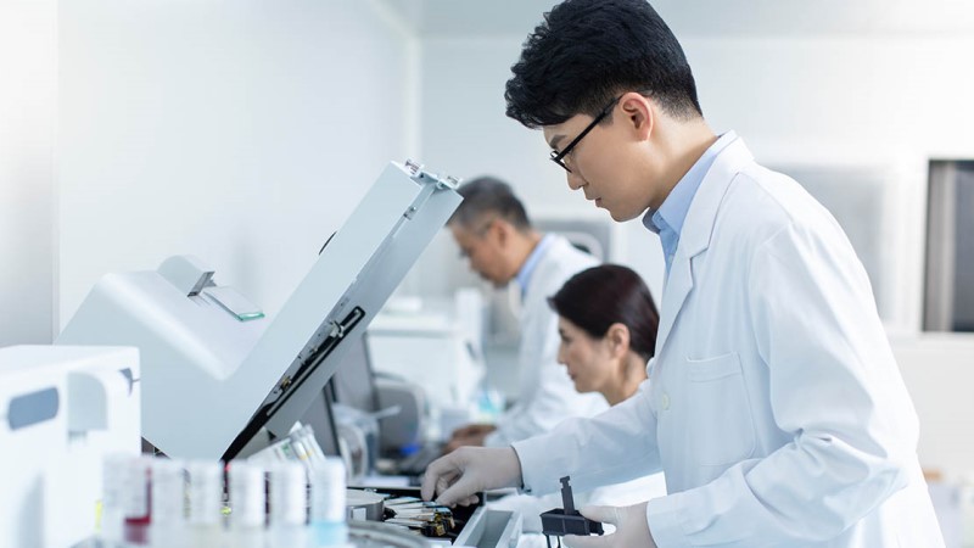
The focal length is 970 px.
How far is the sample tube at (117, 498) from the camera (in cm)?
91.9
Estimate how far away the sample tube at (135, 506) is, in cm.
90.5
